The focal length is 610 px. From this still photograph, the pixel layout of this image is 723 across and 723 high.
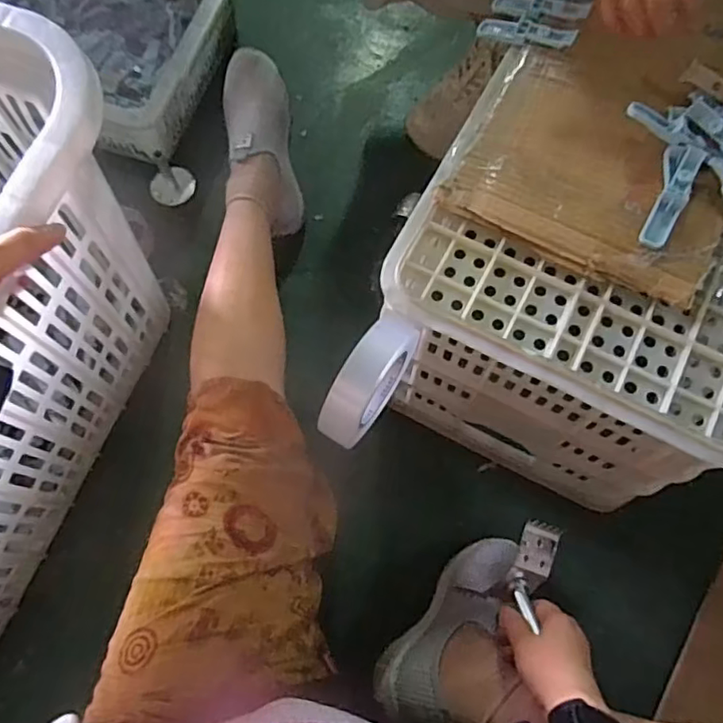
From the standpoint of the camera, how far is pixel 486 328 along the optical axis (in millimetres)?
521

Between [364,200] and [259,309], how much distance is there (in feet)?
1.025

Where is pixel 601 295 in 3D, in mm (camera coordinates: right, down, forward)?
(210, -57, 532)

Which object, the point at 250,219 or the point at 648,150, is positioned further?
the point at 250,219

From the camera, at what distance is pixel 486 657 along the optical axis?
1.862ft

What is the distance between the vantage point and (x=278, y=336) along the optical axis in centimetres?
68.8

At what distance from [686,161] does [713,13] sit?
210 millimetres

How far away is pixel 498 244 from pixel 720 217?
0.642 feet

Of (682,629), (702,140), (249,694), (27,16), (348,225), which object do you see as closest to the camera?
(249,694)

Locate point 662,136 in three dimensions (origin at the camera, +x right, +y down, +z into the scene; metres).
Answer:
(0.270, -0.202, 0.551)

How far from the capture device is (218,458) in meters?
0.528

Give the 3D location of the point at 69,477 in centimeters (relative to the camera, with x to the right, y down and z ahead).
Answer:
(-33.6, 13.4, 69.8)

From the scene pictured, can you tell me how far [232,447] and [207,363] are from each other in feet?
0.395

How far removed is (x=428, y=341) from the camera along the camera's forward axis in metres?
0.588

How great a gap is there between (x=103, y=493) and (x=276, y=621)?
1.310ft

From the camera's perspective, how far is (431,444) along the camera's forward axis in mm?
755

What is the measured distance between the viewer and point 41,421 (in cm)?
57.5

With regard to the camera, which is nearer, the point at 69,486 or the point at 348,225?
the point at 69,486

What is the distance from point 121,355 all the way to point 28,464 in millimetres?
163

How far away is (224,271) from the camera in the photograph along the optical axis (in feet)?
2.266

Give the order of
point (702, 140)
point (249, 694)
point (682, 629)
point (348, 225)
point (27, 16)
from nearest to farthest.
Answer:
1. point (249, 694)
2. point (27, 16)
3. point (702, 140)
4. point (682, 629)
5. point (348, 225)

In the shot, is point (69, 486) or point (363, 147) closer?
point (69, 486)

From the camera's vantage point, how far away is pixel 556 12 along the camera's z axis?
633 millimetres
